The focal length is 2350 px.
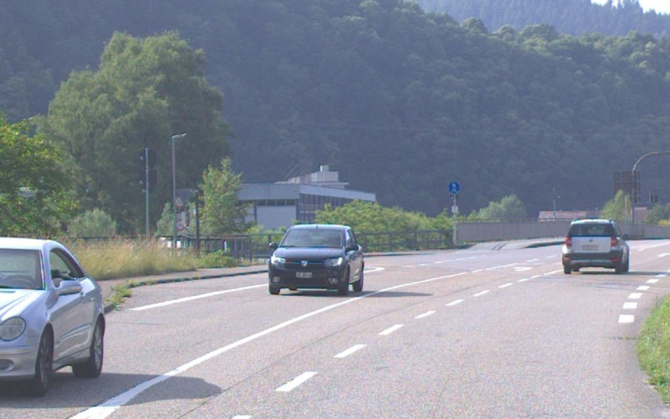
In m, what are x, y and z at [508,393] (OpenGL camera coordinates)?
(1.49, -1.58, -20.23)

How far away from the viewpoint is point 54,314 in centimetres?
2137

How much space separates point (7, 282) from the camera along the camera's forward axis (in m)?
21.6

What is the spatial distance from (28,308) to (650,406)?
582cm

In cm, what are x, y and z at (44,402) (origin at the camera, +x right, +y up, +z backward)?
(-229, -152, -1868)

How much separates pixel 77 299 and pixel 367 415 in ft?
15.1

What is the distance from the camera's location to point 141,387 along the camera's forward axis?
20.4 metres

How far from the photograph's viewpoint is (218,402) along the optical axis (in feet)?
61.4

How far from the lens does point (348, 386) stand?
824 inches

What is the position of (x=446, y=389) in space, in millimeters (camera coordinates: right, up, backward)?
(977, -1566, -20626)

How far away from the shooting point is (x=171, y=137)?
67.7 meters

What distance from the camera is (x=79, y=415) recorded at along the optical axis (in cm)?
1744

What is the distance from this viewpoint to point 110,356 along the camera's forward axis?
2457 cm

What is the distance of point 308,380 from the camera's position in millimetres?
21428
